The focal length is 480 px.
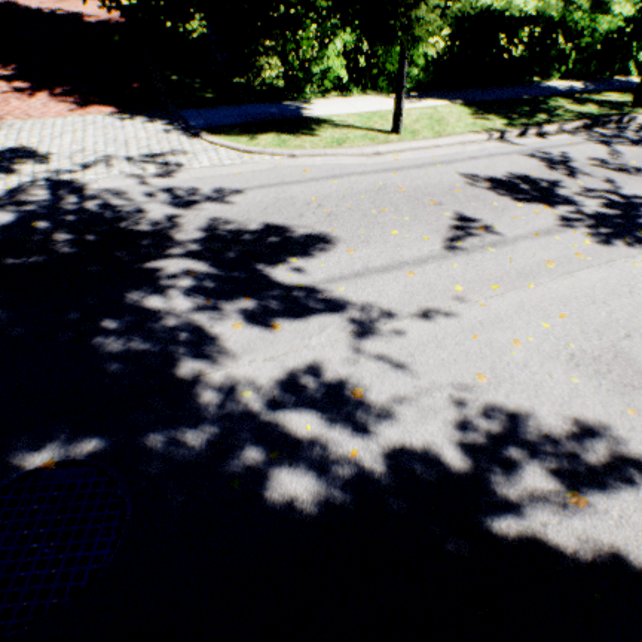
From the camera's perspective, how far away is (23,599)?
129 inches

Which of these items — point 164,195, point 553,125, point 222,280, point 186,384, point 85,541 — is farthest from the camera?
point 553,125

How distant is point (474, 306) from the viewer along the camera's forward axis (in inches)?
210

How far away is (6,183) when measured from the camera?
745 cm

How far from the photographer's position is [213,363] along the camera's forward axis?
472 cm

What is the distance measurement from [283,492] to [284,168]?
5837 mm

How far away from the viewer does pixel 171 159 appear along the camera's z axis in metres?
8.20

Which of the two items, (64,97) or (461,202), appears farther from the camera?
(64,97)

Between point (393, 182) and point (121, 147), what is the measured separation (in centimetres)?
489

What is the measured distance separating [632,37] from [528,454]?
1512cm

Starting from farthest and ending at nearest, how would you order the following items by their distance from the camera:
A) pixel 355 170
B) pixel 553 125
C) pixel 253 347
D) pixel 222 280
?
pixel 553 125 → pixel 355 170 → pixel 222 280 → pixel 253 347

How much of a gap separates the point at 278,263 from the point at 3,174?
4.99m

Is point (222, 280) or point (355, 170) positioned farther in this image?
point (355, 170)

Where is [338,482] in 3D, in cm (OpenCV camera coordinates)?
(14, 122, 381)

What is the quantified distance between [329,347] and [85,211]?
4.30m

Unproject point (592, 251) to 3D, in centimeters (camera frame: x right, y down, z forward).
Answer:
(375, -96, 621)

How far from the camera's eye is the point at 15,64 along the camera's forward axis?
1148 centimetres

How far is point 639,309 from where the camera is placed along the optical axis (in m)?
5.30

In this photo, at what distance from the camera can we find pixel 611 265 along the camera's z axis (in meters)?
5.97

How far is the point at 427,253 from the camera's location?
617 cm

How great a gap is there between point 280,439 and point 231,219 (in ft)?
12.2

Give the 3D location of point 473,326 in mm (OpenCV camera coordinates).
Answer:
(1668, 45, 5102)

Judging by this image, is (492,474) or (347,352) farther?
(347,352)
